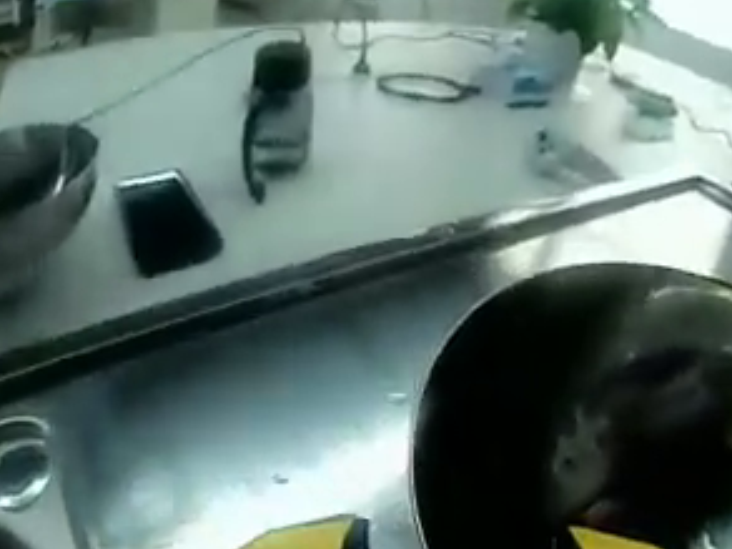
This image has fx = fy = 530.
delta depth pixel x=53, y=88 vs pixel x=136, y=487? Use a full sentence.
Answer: The extra depth of pixel x=53, y=88 over pixel x=136, y=487 is 0.596 m.
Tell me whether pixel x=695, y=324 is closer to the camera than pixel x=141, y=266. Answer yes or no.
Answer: yes
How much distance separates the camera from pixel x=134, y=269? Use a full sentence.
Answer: The camera sees pixel x=134, y=269 at a depth of 0.408 m.
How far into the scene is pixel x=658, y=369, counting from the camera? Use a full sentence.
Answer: The depth of pixel x=658, y=369 is 0.172 m.
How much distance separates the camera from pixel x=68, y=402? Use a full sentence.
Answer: Pixel x=68, y=402 appears at a camera distance of 0.239 m.
